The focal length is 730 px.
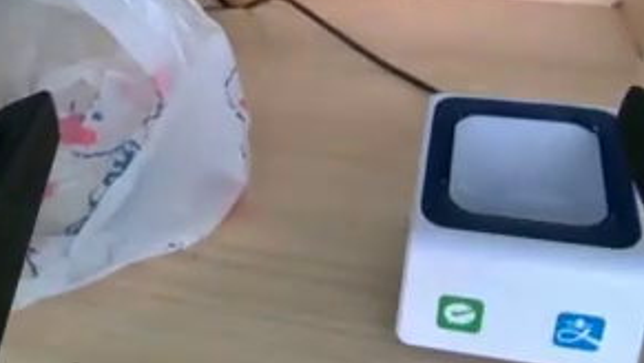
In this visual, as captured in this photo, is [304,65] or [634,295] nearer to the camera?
[634,295]

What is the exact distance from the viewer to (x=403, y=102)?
1.602 feet

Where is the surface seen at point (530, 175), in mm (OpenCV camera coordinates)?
(89, -3, 316)

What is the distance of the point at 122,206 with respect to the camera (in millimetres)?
353

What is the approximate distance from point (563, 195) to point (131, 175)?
8.03 inches

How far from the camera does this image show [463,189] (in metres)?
0.311

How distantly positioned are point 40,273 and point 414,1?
416 mm

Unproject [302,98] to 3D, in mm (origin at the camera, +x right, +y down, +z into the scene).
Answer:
(-13, -57, 494)

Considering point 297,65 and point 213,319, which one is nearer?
point 213,319

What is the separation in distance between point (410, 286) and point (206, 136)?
15.2 centimetres

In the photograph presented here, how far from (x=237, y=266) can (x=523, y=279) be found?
142 mm

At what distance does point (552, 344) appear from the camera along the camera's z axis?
0.293 m

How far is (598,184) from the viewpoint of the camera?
1.021 feet

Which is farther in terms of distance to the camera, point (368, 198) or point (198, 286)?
point (368, 198)

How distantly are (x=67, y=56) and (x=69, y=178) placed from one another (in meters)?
0.141

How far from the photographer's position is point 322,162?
43.2cm

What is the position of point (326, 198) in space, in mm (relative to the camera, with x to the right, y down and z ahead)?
(2, 9, 406)

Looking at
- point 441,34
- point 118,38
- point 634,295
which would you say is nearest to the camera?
point 634,295

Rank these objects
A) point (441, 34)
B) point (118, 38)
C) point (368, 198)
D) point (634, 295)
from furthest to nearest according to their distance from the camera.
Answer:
point (441, 34), point (118, 38), point (368, 198), point (634, 295)

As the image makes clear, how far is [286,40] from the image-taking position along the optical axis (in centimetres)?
56.9

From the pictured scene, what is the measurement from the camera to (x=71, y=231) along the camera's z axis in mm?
372

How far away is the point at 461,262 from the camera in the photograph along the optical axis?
0.286m

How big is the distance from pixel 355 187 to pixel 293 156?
4.8 cm
